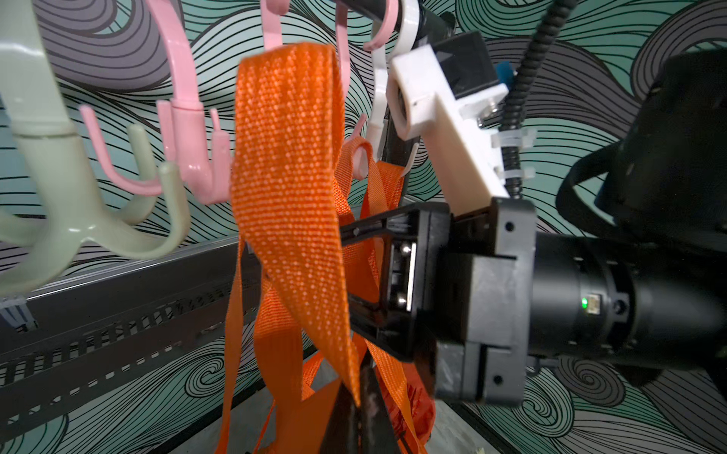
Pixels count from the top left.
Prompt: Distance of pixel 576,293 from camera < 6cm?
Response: No.

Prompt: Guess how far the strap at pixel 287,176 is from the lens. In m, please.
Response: ~0.071m.

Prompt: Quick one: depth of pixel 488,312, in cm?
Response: ~8.5cm.

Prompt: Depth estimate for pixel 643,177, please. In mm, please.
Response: ~104mm.

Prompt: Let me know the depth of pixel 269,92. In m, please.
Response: ~0.068m.

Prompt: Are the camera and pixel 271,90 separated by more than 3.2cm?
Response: Yes.

